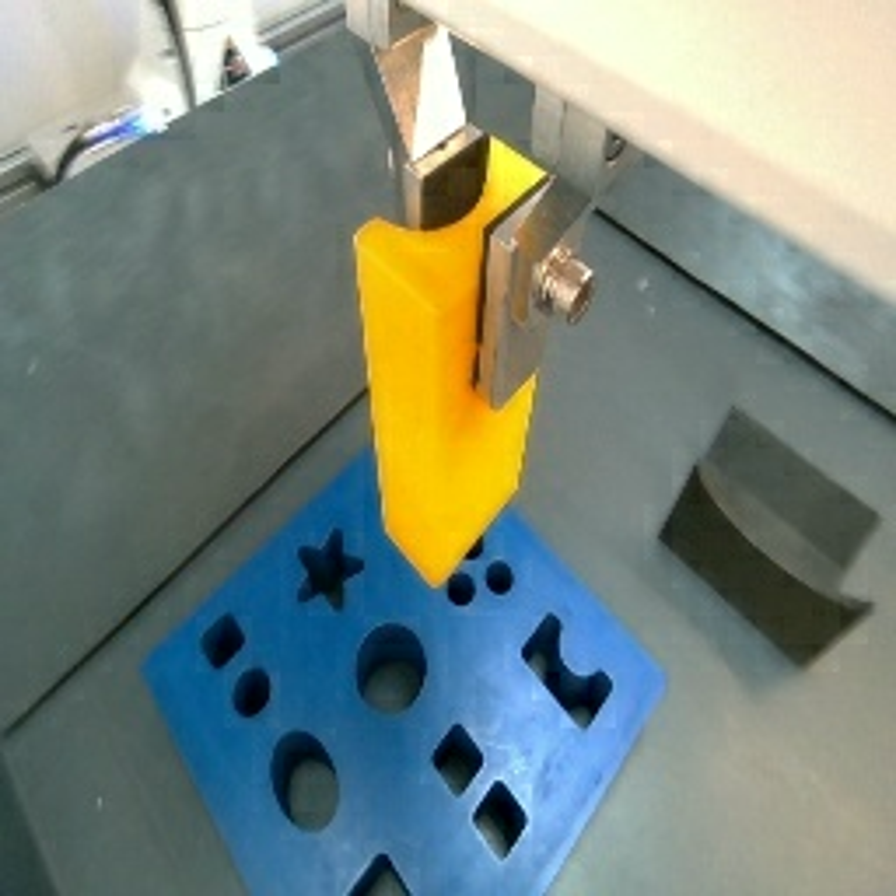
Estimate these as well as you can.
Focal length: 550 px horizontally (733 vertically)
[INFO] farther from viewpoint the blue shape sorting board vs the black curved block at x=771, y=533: the black curved block
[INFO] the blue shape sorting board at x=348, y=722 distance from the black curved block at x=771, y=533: 339 mm
